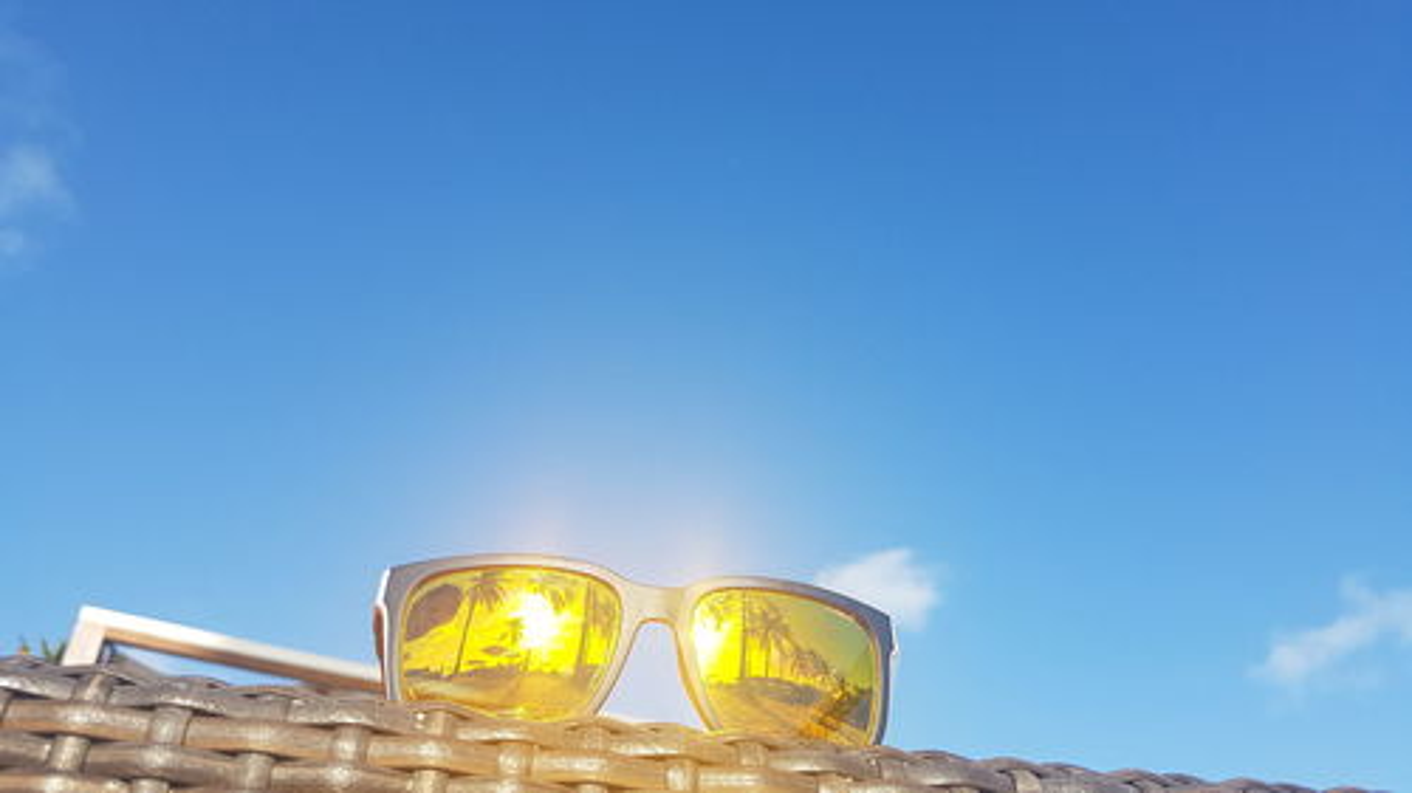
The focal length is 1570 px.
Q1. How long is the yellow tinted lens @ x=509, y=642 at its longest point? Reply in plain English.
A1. Around 5.8 cm long.

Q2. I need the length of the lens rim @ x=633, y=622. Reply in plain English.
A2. I make the lens rim @ x=633, y=622 about 14.6 cm.

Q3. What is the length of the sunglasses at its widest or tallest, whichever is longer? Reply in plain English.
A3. My estimate is 14.4 cm.

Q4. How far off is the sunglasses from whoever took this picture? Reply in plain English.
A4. 44.0 cm from the camera.

